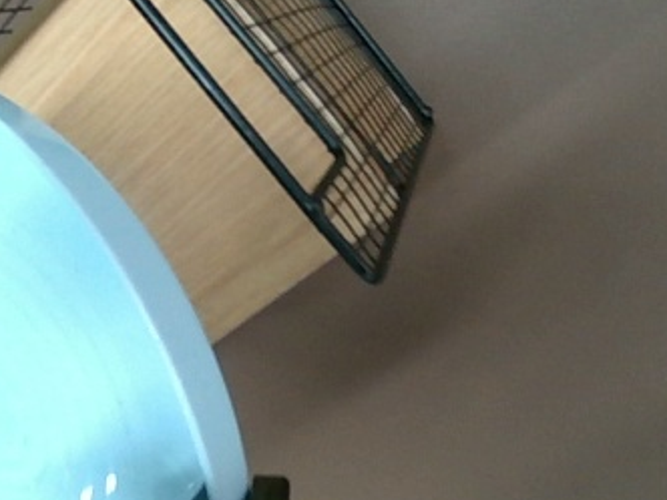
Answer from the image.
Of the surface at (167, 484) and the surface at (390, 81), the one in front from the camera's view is the surface at (167, 484).
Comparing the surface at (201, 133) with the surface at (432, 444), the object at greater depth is the surface at (432, 444).
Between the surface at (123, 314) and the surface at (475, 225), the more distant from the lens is the surface at (475, 225).
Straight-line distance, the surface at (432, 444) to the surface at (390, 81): nine inches.
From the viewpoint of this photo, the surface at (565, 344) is nineteen inches away.
